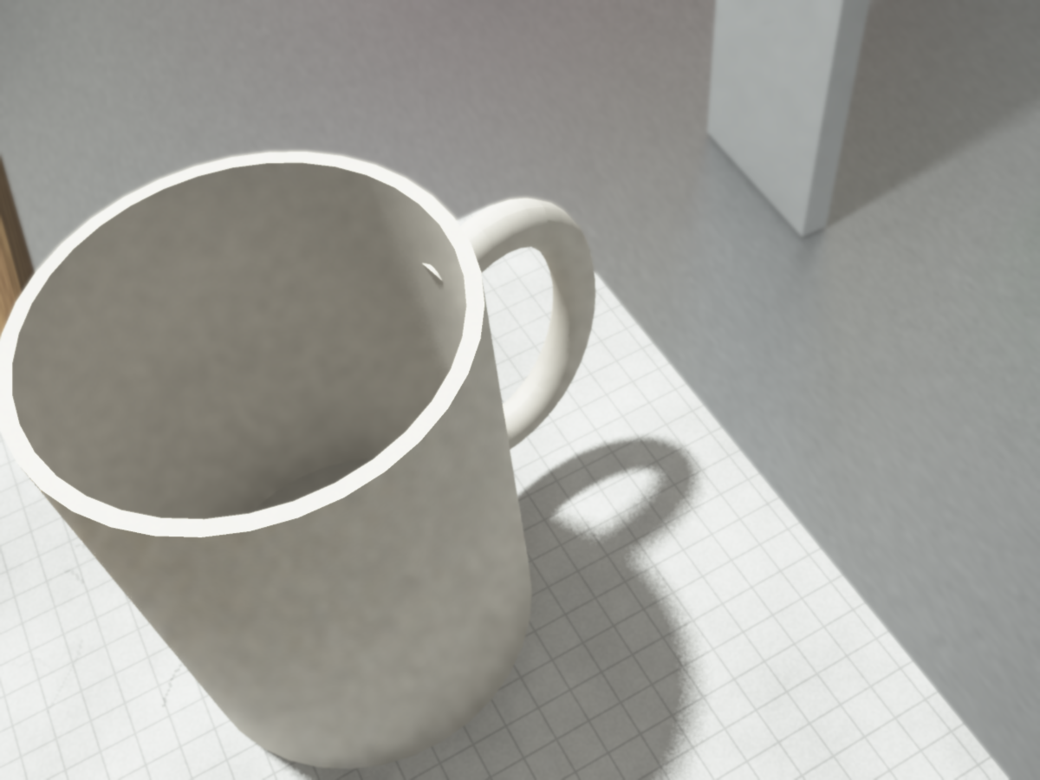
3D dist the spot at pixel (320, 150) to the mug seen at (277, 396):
1.579 meters
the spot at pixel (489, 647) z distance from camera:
0.242 meters
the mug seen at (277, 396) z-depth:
0.268 meters
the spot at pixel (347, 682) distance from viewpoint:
0.214 meters
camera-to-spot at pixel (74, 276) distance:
0.206 meters
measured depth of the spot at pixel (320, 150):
1.779 meters
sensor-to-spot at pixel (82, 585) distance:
0.286 meters
